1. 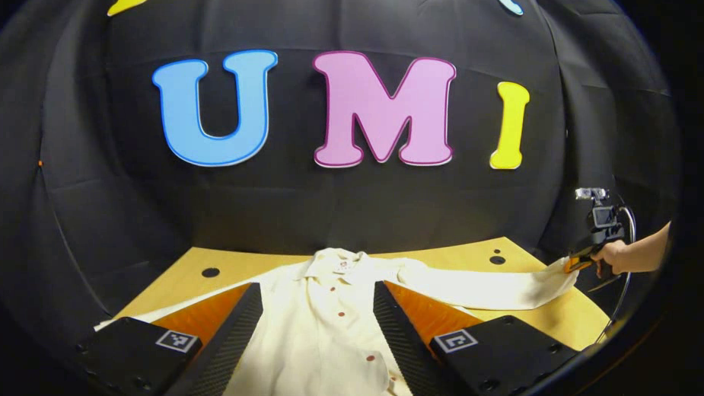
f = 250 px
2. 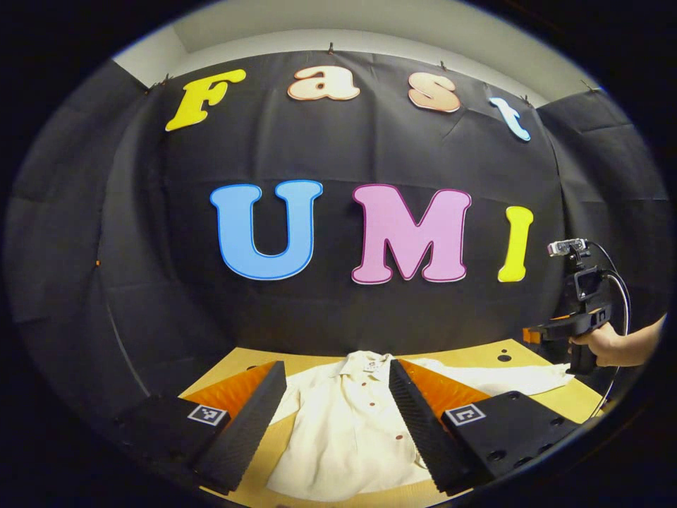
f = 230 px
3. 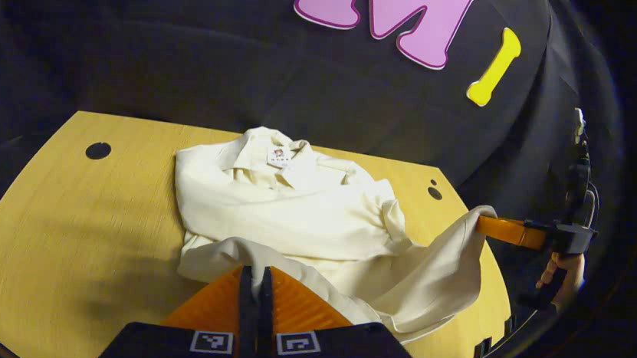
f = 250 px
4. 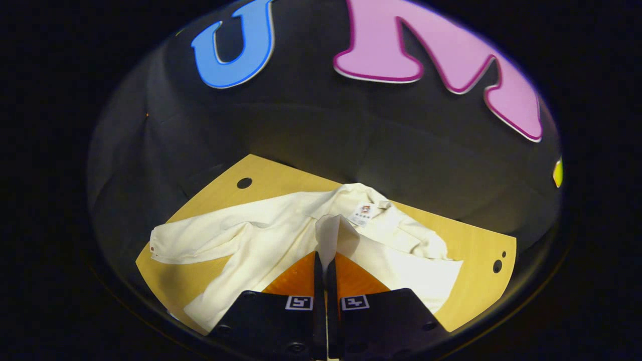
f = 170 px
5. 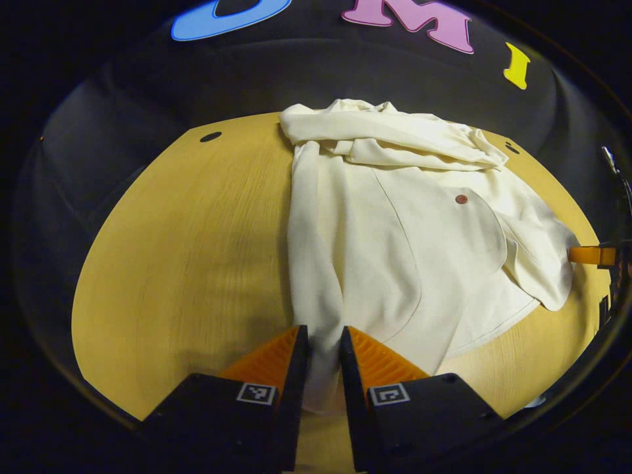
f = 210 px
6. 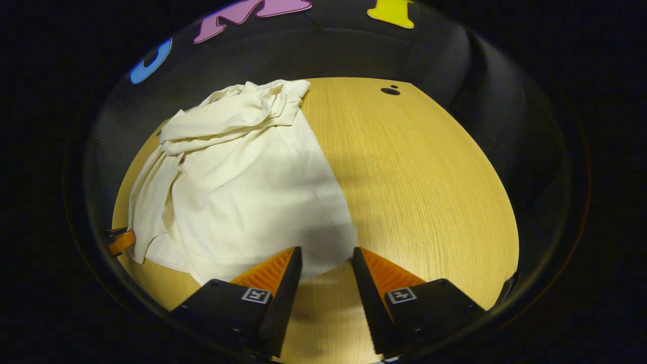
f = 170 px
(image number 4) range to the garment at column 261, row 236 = 0.322 metres
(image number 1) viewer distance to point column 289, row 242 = 0.713 metres
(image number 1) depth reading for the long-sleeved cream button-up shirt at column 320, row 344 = 0.379 metres
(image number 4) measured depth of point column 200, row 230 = 0.350 metres
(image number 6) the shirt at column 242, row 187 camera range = 0.173 metres
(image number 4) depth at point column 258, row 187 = 0.455 metres
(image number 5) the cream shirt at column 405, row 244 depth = 0.183 metres
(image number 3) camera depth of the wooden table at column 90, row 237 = 0.229 metres
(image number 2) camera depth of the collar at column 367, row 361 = 0.681 metres
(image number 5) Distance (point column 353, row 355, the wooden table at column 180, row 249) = 0.217 metres
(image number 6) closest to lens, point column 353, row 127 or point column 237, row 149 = Point column 237, row 149
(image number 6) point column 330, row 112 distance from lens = 0.277 metres
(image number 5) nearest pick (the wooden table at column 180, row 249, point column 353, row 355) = Point column 353, row 355
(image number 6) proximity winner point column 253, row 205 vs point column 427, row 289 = Point column 427, row 289
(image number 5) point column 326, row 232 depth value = 0.202 metres
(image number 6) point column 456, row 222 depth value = 0.143 metres
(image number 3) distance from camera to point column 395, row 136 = 0.657 metres
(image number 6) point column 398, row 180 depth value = 0.182 metres
